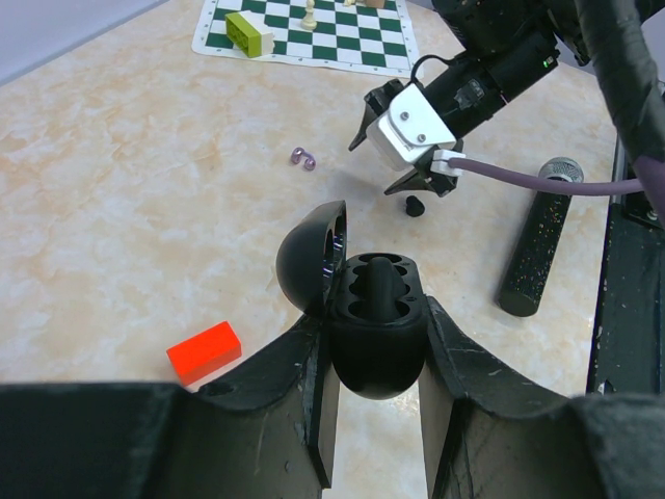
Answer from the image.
Please identify which of the spot at pixel (461,298) and the spot at pixel (295,436) is nearest the camera.
Answer:
spot at pixel (295,436)
From this vantage point, how far off is the spot at pixel (349,88) in centimeters? Just the number.
Answer:
62.6
Estimate depth: the spot at pixel (449,62). Report lengths in centimeters. Just the number.
Answer:
37.8
Between the spot at pixel (544,260) and the spot at pixel (467,414), which is further from where the shot was taken?
Answer:
spot at pixel (544,260)
How long would a straight line from the spot at pixel (461,298) to the spot at pixel (544,260) be in centimeters? Just the number.
Answer:
9.4
Now find how far the spot at pixel (295,436) is from the spot at pixel (449,62). Report lengths in centimeters. Just the number.
Answer:
37.9
What's the distance between the spot at pixel (467,414) and the spot at pixel (130,263) in centimeters? Just the number.
Answer:
41.7
